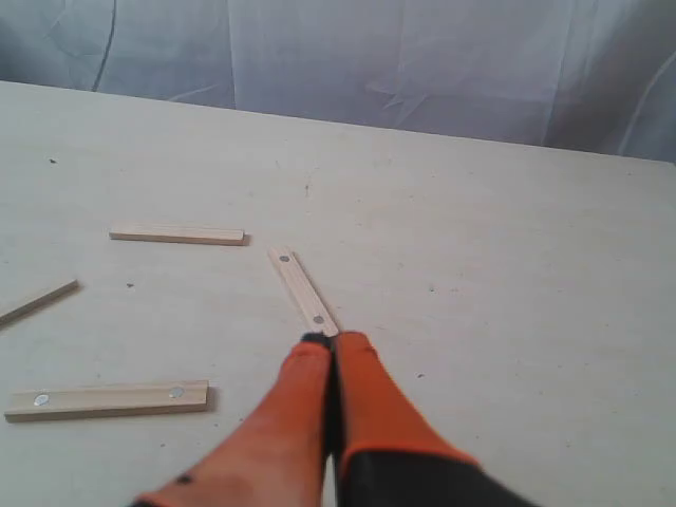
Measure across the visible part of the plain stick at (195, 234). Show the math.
Physical span ~ 11.3 cm
Endpoints: (111, 230), (244, 237)
Span in the image = sqrt((244 - 111)**2 + (237 - 230)**2) = 133 px
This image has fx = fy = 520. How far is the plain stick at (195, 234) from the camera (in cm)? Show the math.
Depth = focal length * physical span / span in the image = 520 * 11.3 / 133 = 44.2 cm
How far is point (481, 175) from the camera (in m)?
0.595
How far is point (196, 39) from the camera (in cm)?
81.3
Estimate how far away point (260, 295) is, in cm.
40.2
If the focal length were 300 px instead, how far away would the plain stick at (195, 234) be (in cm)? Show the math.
Depth = focal length * physical span / span in the image = 300 * 11.3 / 133 = 25.5 cm
